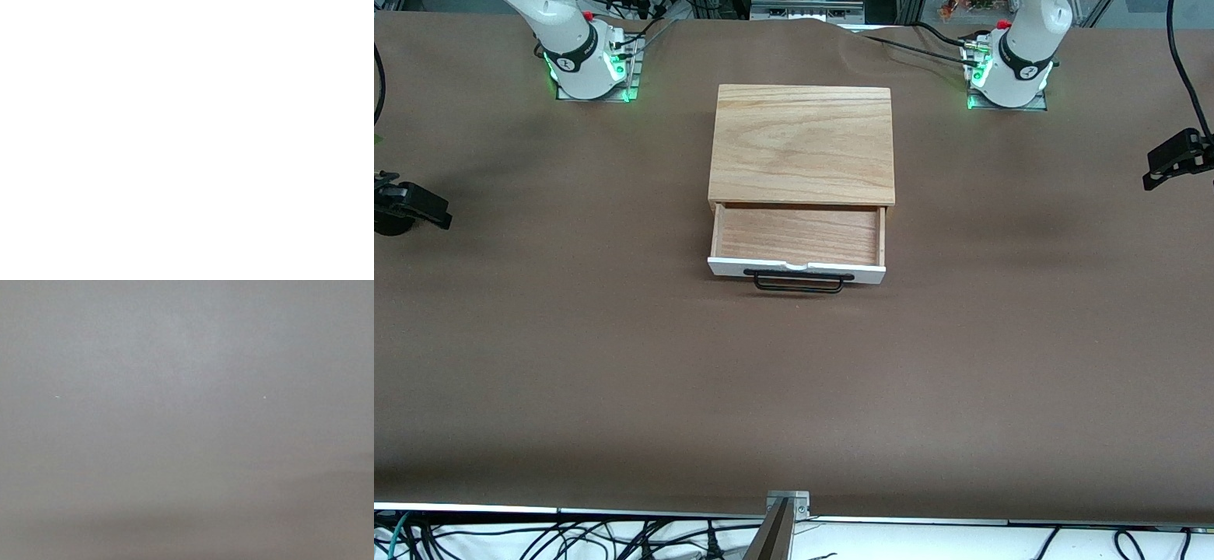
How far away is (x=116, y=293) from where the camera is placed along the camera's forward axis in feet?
1.924

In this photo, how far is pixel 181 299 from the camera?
1.940 ft

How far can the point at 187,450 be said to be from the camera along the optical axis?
1.963 ft

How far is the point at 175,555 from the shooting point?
599 mm

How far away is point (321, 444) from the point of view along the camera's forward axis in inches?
24.02

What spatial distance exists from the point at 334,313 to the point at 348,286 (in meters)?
0.038

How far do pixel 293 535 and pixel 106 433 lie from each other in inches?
11.65

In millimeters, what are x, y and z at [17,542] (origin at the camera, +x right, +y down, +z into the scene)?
(-234, 168, 584)

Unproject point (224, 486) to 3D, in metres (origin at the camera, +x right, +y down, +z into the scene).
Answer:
(0.051, 0.092, 0.602)

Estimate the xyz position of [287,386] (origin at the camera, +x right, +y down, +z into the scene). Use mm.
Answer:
(134, -43, 604)

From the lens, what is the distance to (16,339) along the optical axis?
0.580 m

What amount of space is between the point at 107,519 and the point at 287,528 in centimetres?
25.1

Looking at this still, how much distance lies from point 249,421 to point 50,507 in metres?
0.294

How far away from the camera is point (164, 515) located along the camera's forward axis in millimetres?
598

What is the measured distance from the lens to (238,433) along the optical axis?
1.975ft

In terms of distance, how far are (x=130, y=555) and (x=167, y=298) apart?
0.346m

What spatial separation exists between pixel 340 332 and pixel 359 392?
8.4 cm

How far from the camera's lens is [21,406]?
582 mm
